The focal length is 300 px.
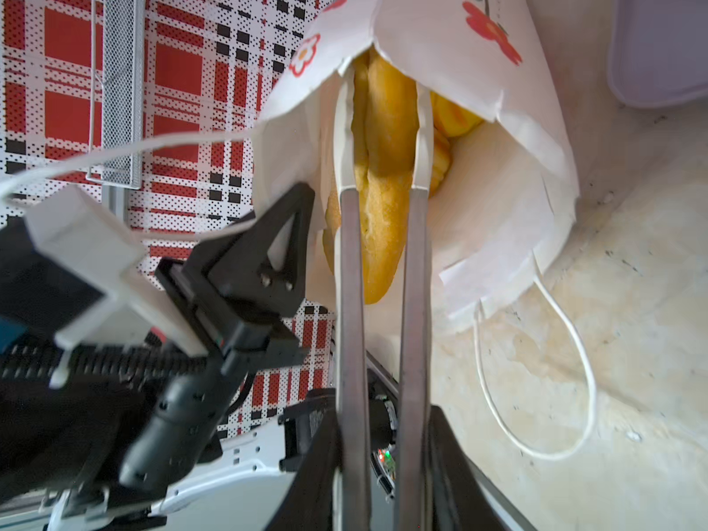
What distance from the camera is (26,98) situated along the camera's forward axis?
0.492m

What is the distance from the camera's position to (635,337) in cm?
17.2

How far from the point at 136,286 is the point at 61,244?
3.3 cm

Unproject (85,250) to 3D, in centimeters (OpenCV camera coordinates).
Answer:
(-10.2, -0.6, 12.3)

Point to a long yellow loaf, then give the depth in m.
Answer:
[385,184], 0.125 m

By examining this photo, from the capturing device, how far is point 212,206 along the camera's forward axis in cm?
60.5

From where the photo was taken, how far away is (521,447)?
0.239 metres

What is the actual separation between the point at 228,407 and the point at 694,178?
306mm

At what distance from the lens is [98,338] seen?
0.149 metres

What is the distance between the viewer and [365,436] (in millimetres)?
75

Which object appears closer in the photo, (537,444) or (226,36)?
(537,444)

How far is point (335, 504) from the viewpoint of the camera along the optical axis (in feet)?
0.209

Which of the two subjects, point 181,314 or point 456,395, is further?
point 456,395

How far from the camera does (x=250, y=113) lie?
23.91 inches

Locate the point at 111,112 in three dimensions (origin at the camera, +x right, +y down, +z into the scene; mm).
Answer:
(-385, -229, 503)

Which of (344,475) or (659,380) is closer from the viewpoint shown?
(344,475)

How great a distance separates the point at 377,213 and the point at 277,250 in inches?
3.66

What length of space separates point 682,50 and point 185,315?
0.316 metres
